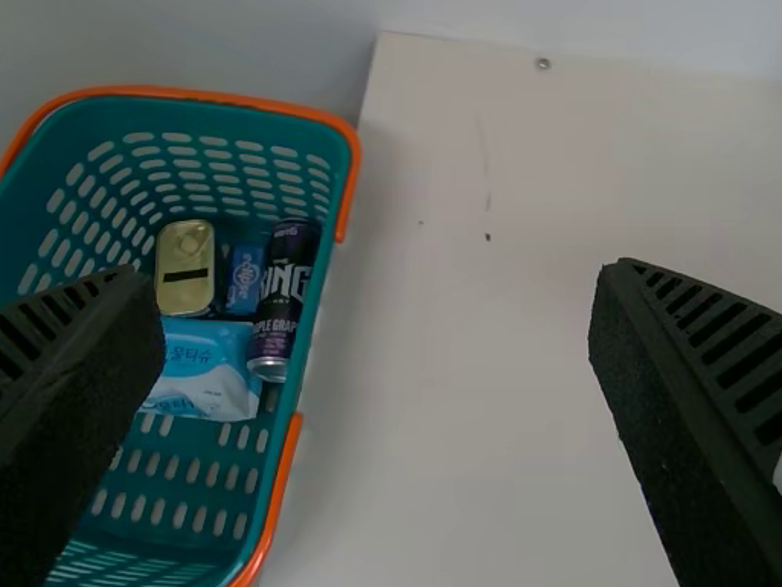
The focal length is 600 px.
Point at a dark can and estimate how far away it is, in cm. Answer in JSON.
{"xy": [293, 243], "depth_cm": 58.6}
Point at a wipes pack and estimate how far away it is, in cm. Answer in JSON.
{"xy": [206, 381], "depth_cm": 52.9}
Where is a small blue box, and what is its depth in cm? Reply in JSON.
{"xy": [246, 263], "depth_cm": 61.3}
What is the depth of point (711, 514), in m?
0.070
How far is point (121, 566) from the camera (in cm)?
43.7
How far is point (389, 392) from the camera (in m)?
0.438
